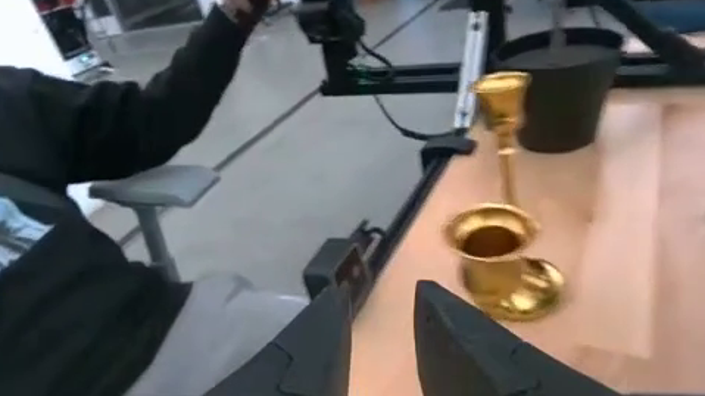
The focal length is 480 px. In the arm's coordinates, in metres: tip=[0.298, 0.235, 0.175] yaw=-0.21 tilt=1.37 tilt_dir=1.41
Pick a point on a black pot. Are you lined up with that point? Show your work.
Black pot: pixel (571, 71)
Spot straight below the gripper: below the picture
Gap right in the picture ≈ 0.182 m
Gap up in the picture ≈ 0.351 m
Picture right, in the arm's axes = (cos(yaw), sin(yaw)) = (cos(-0.21), sin(-0.21)) = (0.978, -0.208)
Picture up, in the arm's axes = (-sin(yaw), cos(yaw)) = (0.208, 0.978)
Move = gap right × picture right + gap up × picture up = 0.182 × (0.978, -0.208) + 0.351 × (0.208, 0.978) = (0.251, 0.305) m
Target = tip + move = (0.298, 0.235) + (0.251, 0.305) = (0.549, 0.540) m
Length of the move = √(0.251² + 0.305²) = 0.395 m
Lined up (within 0.02 m)? 0.395 ≥ 0.02, so no
